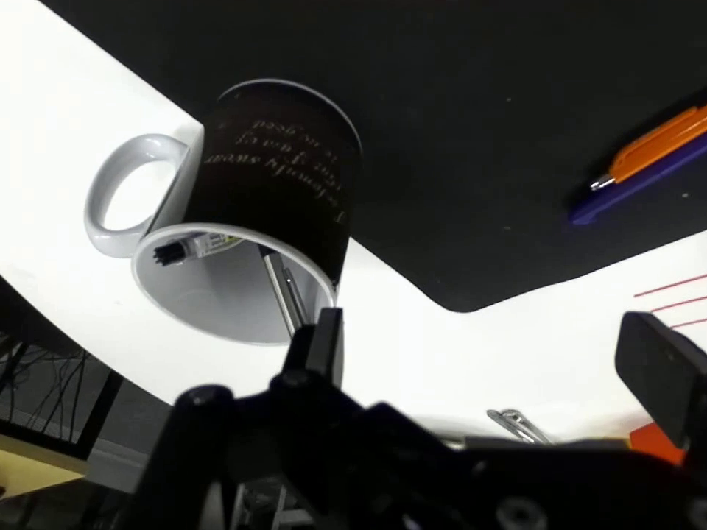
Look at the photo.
Input: Give a pixel on a purple-blue pen, and its distance along the optical axis in cm.
Output: (704,148), 22.8 cm
Input: Point to the mug, then give the depth in cm.
Output: (273,165), 21.3 cm
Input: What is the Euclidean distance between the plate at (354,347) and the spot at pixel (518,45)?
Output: I don't see a plate.
